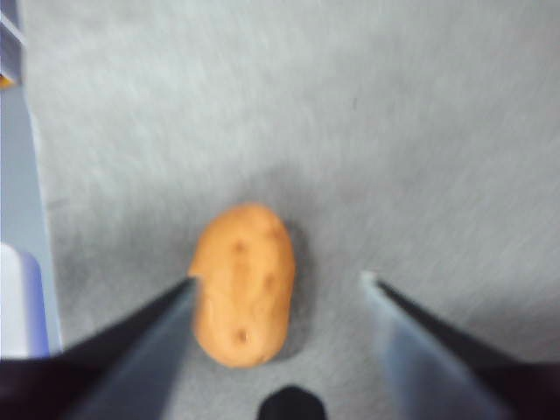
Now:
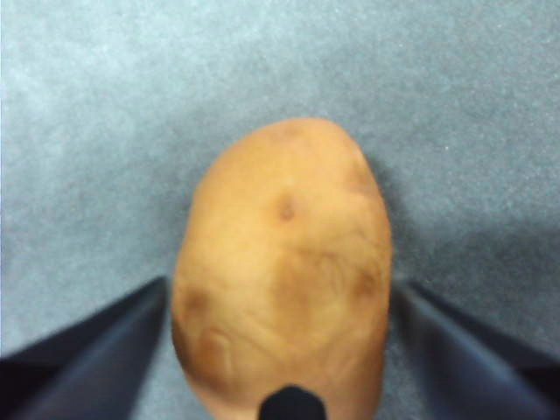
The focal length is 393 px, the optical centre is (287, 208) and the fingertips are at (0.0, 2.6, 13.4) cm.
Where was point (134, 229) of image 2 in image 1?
[162, 260]
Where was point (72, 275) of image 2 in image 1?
[124, 286]
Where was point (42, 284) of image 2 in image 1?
[106, 292]
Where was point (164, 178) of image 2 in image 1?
[180, 232]
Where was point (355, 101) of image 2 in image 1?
[287, 192]
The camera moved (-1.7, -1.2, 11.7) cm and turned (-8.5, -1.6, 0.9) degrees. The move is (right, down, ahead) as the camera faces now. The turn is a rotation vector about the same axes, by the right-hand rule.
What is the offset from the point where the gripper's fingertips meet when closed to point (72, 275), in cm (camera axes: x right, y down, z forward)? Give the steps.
Match in image 1: (124, 286)
Lens distortion: small
With the camera's turn undone = (124, 286) rotated by (8.5, 1.6, -0.9) degrees = (140, 229)
Disparity in x = 140 - 72 = 68 px
Pixels from centre = 140 - 287 = -147 px
Depth = (focal length * move right - pixels from centre * move ahead) / disparity = (393 * (-1.7) - (-147) * 11.7) / 68 = (-668.1 - (-1719.9)) / 68 = 1051.8 / 68 = 15.5 cm
Right of the camera = (x - centre x) * depth / focal length = (72 - 287) * 15.5 / 393 = -8.5 cm
Down from the camera = (y - centre y) * depth / focal length = (275 - 208) * 15.5 / 393 = 2.6 cm
Offset = (right, down, depth) - fingertips = (-8.5, 2.6, 15.5) - (0.0, 2.6, 13.4) = (-8.5, 0.0, 2.1) cm
Between the fingers? no
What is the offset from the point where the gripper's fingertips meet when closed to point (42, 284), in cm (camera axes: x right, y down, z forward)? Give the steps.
Match in image 1: (106, 292)
Lens distortion: small
With the camera's turn undone = (106, 292) rotated by (8.5, 1.6, -0.9) degrees = (124, 234)
Disparity in x = 124 - 42 = 82 px
Pixels from centre = 124 - 287 = -163 px
Depth = (focal length * move right - pixels from centre * move ahead) / disparity = (393 * (-1.7) - (-163) * 11.7) / 82 = (-668.1 - (-1907.1)) / 82 = 1239 / 82 = 15.1 cm
Right of the camera = (x - centre x) * depth / focal length = (42 - 287) * 15.1 / 393 = -9.4 cm
Down from the camera = (y - centre y) * depth / focal length = (284 - 208) * 15.1 / 393 = 2.9 cm
Offset = (right, down, depth) - fingertips = (-9.4, 2.9, 15.1) - (0.0, 2.6, 13.4) = (-9.4, 0.3, 1.7) cm
Between the fingers? no
